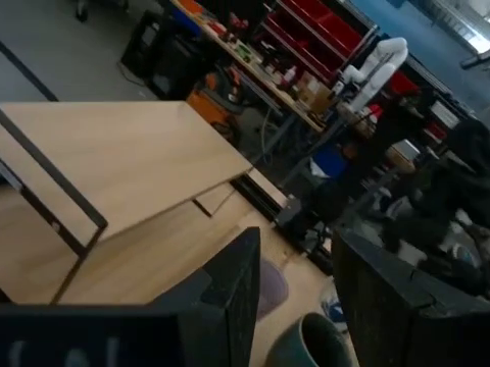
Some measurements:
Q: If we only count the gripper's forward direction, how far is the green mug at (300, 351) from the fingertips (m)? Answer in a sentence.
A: In the gripper's forward direction, the gap from the tips to the green mug at (300, 351) measures 0.236 metres.
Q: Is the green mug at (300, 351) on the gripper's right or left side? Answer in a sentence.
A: To reach the green mug at (300, 351), the hand has to go right.
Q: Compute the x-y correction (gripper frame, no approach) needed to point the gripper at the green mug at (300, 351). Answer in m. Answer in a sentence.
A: The in-plane displacement from the gripper axis to the green mug at (300, 351) amounts to 0.030 metres right and 0.295 metres down.
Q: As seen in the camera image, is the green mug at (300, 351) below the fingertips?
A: Yes.
